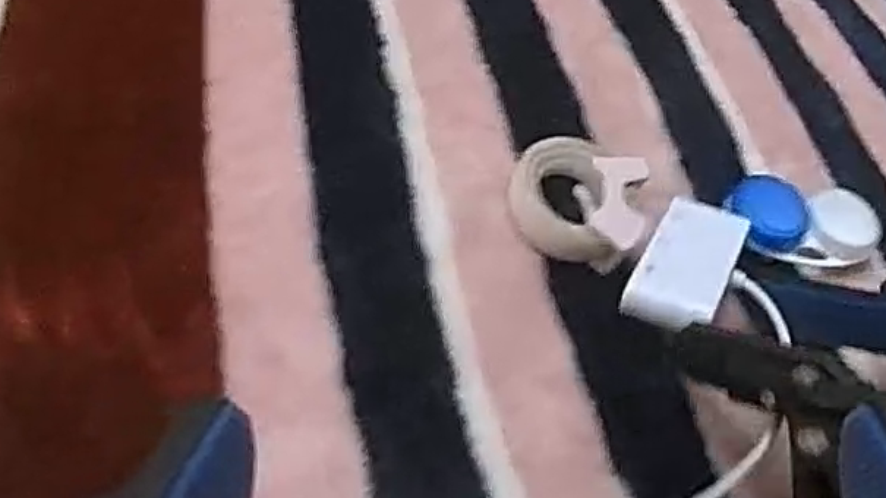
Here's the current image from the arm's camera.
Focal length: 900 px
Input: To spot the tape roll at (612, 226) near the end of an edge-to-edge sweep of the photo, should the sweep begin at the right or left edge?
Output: left
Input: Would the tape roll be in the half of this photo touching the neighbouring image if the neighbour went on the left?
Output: no
